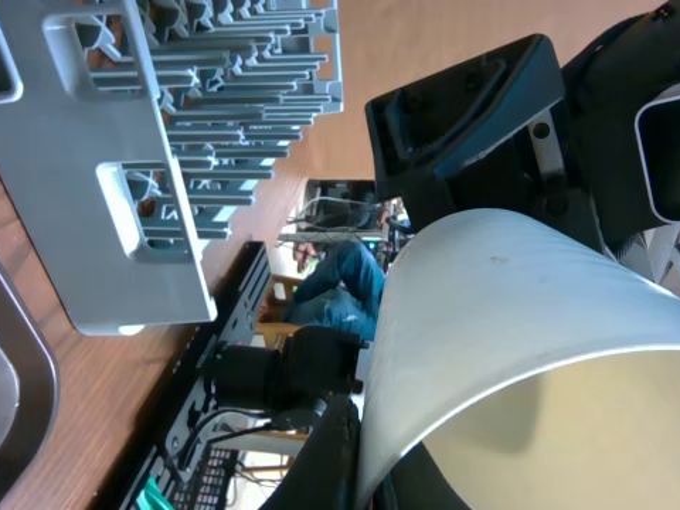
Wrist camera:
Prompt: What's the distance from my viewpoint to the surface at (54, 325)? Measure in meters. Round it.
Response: 0.30

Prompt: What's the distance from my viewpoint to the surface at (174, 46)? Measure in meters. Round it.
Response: 0.38

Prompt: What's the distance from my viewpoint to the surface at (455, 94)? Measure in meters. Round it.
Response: 0.15

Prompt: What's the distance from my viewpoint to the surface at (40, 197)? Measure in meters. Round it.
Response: 0.25

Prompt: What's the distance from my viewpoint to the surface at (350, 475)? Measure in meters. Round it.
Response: 0.07

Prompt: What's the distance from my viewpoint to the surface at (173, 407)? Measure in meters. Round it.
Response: 0.41

